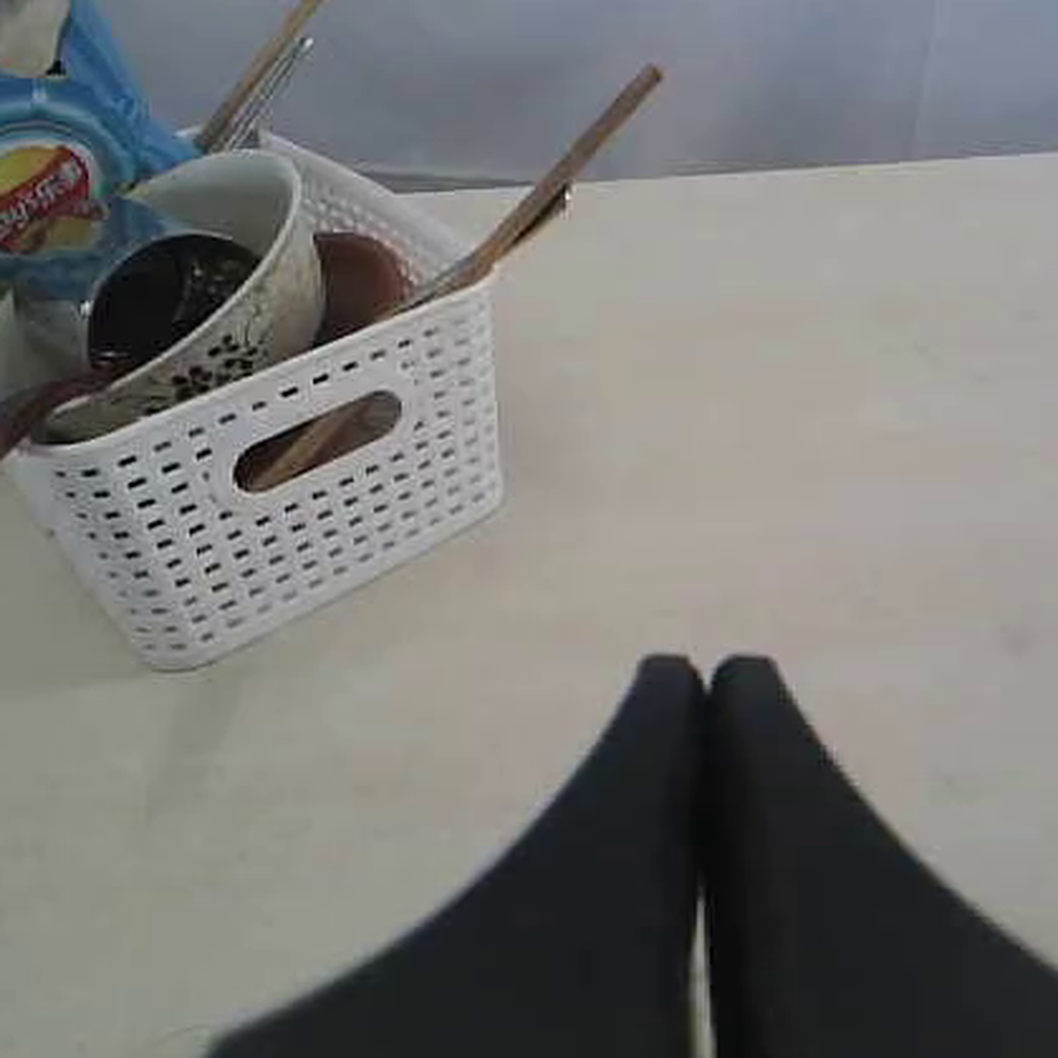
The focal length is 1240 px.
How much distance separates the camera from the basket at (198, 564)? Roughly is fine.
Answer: 36 centimeters
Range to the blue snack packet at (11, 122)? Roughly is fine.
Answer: 43 centimeters
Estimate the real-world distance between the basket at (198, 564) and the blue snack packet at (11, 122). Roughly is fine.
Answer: 19 centimeters
